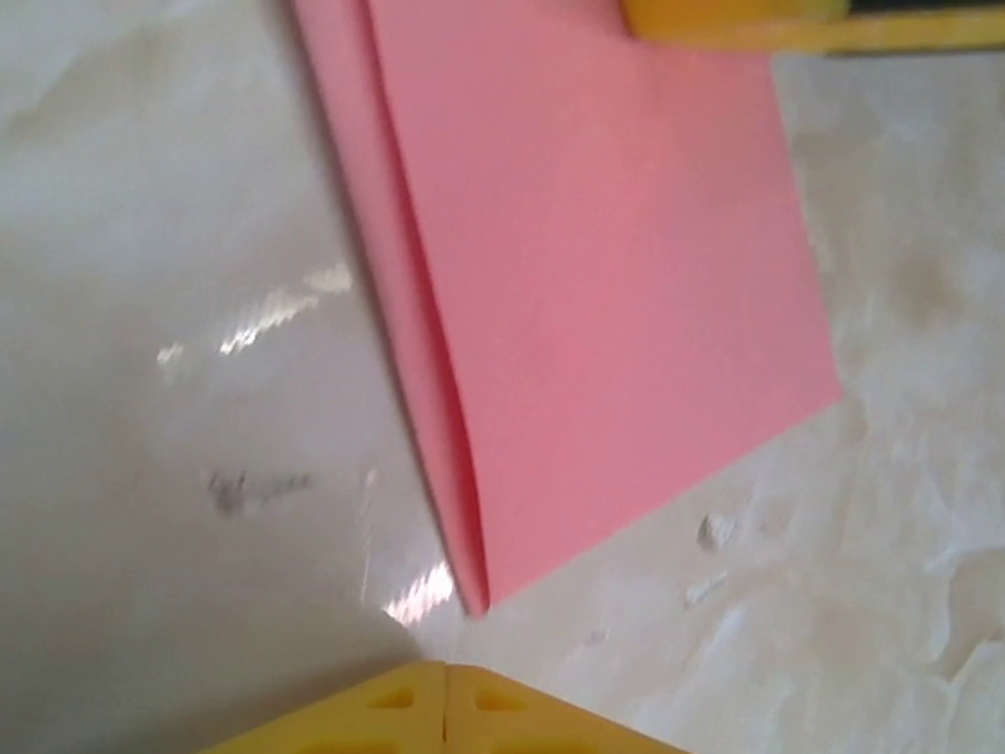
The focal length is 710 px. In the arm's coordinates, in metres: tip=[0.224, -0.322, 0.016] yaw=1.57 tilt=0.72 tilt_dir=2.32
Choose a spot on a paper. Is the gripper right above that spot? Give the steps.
Paper: at (573, 194)
Spot straight below the gripper: (436, 694)
Gap right in the picture ≈ 0.022 m
Gap up in the picture ≈ 0.071 m
Picture right, in the arm's axes = (cos(yaw), sin(yaw)) = (cos(1.57), sin(1.57)) = (0.001, 1.000)
Picture up, in the arm's axes = (-sin(yaw), cos(yaw)) = (-1.000, 0.001)
Move = gap right × picture right + gap up × picture up = 0.022 × (0.001, 1.000) + 0.071 × (-1.000, 0.001) = (-0.071, 0.022) m
Goal = tip + move = (0.224, -0.322) + (-0.071, 0.022) = (0.153, -0.300) m
Distance to move = √((-0.071)² + 0.022²) = 0.074 m
Lined up (within 0.02 m)? 0.074 ≥ 0.02, so no
